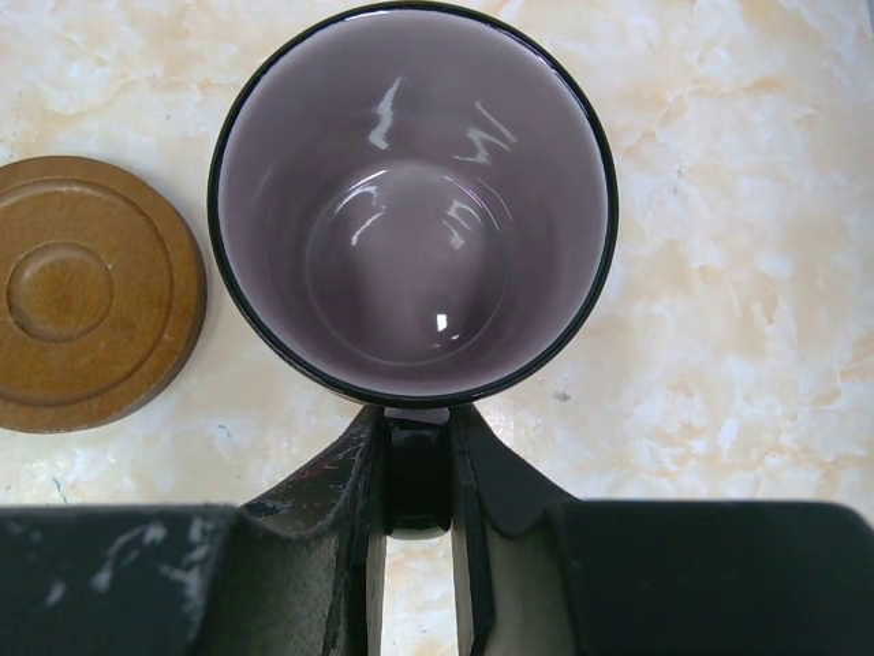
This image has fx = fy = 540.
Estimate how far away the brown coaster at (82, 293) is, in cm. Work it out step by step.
Real size: about 10.3 cm
Edge pixels: (102, 163), (102, 424)
Size in pixels = 424 - 163 = 261 px
Distance = focal length * real size / size in pixels = 540 * 10.3 / 261 = 21.3 cm
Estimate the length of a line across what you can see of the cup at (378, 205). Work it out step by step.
Real size: about 8.2 cm
Edge pixels: (209, 205), (608, 205)
Size in pixels = 608 - 209 = 399 px
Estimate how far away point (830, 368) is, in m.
0.23
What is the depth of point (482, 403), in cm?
22.2
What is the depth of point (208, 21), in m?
0.23
